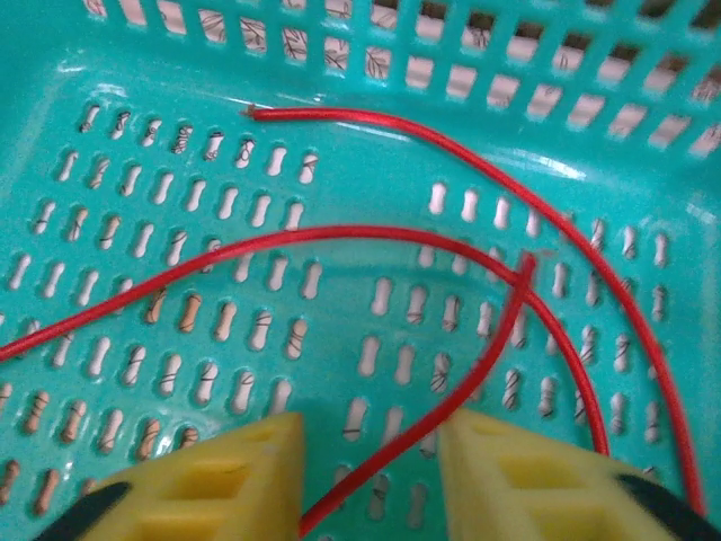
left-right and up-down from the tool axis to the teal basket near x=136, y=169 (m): 0.062 left; 0.046 up
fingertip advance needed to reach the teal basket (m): 0.046
